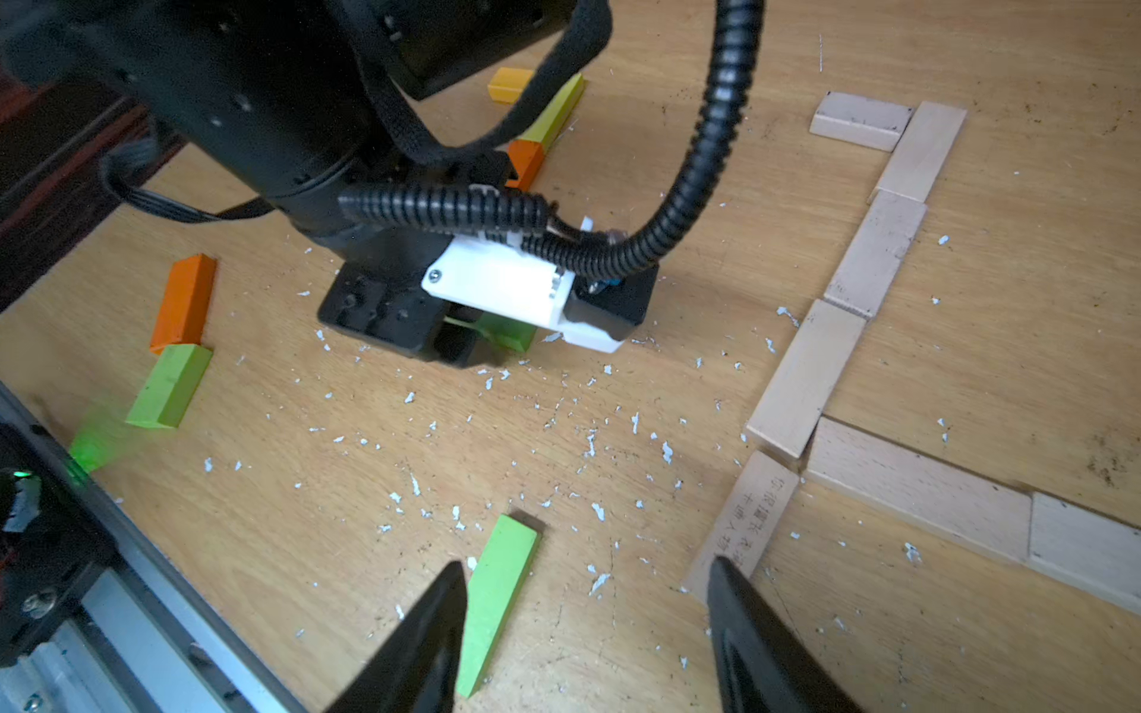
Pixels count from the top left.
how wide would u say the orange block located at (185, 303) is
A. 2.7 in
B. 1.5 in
B. 1.5 in
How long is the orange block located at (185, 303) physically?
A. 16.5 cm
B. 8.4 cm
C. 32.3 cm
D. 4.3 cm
B. 8.4 cm
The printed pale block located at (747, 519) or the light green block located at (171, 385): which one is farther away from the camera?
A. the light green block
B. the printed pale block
A. the light green block
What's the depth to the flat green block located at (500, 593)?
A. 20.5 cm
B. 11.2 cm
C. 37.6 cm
A. 20.5 cm
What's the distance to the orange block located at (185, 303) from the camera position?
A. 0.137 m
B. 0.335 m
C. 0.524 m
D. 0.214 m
B. 0.335 m
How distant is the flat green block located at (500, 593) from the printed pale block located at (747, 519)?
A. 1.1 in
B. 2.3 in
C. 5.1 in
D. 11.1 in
C. 5.1 in
